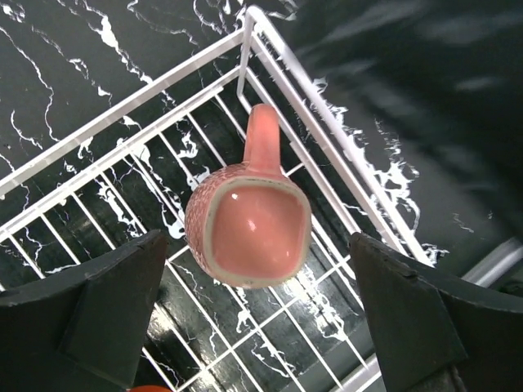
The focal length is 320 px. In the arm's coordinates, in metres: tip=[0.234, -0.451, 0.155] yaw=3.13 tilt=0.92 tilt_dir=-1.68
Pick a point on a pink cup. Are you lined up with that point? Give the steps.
Pink cup: at (248, 214)
Where the gripper would land if lowered straight down: (258, 240)
Error right in the picture ≈ -0.005 m
Error up in the picture ≈ 0.012 m
Picture right, in the arm's axes = (cos(yaw), sin(yaw)) = (cos(3.13), sin(3.13)) = (-1.000, 0.012)
Picture up, in the arm's axes = (-sin(yaw), cos(yaw)) = (-0.012, -1.000)
Move = error right * picture right + error up * picture up = -0.005 * (-1.000, 0.012) + 0.012 * (-0.012, -1.000) = (0.005, -0.012) m
New position = tip + move = (0.234, -0.451) + (0.005, -0.012) = (0.239, -0.463) m
Distance to move = sqrt(0.005^2 + (-0.012)^2) = 0.013 m
Lined up (within 0.02 m)? 0.013 < 0.02, so yes
